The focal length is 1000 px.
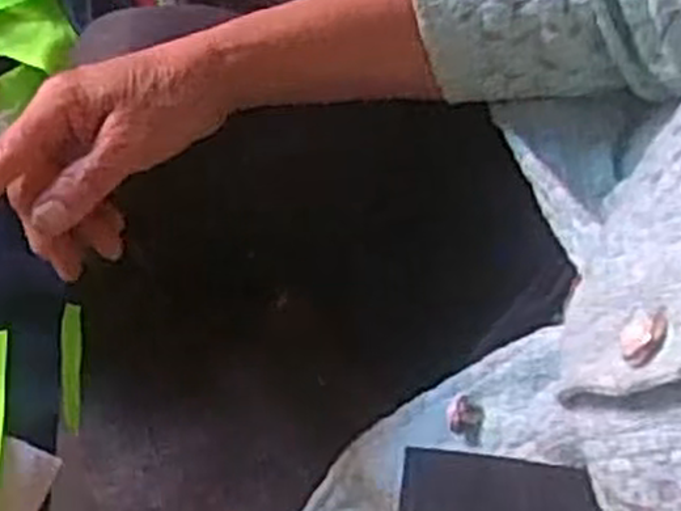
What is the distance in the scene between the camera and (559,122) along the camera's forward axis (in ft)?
1.653

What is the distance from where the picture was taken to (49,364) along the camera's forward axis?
49.1cm

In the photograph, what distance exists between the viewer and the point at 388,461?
1.567ft

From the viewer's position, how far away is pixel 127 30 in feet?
1.750

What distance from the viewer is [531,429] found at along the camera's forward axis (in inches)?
17.00

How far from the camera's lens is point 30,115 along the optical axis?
1.390ft

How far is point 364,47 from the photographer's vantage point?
468 millimetres

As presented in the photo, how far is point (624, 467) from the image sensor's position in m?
0.346

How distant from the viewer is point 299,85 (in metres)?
0.473
